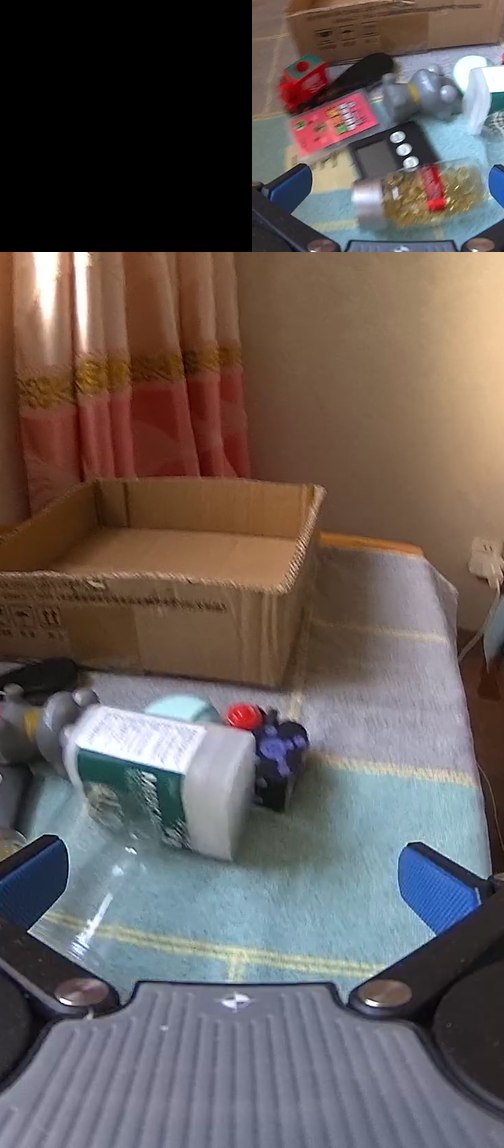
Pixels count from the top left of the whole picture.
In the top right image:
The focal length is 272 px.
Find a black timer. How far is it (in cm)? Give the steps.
Position in the image: (391, 151)
Edges: (355, 166), (428, 139)
Size in the image = √((428 - 355)² + (166 - 139)²) = 78 px
True size ≈ 6.9 cm
Depth = focal length · true size / size in the image = 272 · 6.9 / 78 = 24.1 cm
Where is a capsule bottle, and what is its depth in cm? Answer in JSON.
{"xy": [419, 195], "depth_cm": 17.3}
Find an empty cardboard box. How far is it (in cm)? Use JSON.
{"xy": [397, 18], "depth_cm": 28.4}
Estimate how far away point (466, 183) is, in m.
0.179
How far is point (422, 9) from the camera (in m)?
0.281
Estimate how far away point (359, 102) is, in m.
0.269
